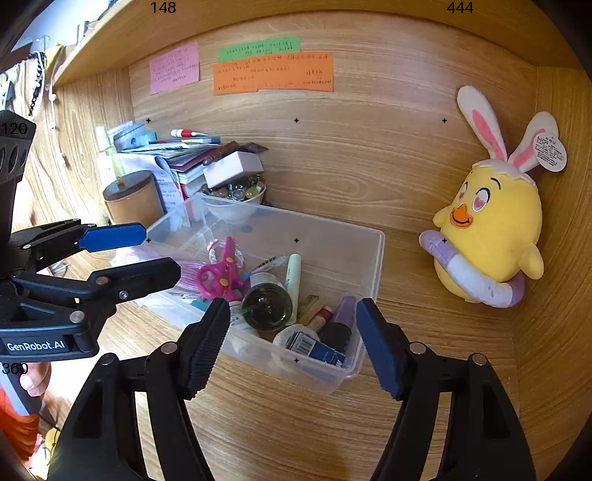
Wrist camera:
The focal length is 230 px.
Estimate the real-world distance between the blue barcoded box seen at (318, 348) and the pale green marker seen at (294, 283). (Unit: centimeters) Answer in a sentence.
I get 9.4cm.
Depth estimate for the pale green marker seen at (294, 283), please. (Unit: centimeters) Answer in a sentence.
The camera is 24.9cm from the pale green marker seen at (294, 283).
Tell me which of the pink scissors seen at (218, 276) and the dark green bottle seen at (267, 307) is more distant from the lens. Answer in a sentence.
I'd go with the pink scissors.
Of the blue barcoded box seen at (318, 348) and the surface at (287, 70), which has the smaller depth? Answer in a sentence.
Pretty sure it's the blue barcoded box seen at (318, 348).
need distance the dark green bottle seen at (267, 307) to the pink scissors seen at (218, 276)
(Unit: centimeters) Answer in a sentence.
It's about 8.5cm.
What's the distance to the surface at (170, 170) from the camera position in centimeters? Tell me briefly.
About 30.6cm from the camera.
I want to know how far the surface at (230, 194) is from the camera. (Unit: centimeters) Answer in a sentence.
The depth is 34.4cm.
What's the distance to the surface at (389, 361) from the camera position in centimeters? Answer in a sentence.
That's 7.2cm.
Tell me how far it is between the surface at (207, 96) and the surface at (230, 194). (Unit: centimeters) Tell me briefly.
~19.7cm
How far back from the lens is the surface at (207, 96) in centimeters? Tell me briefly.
Somewhere near 32.9cm.
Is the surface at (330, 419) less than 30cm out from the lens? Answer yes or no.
Yes.
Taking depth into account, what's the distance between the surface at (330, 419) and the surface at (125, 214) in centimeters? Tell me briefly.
About 36.1cm apart.
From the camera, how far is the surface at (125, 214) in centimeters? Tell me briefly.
27.2cm or so.
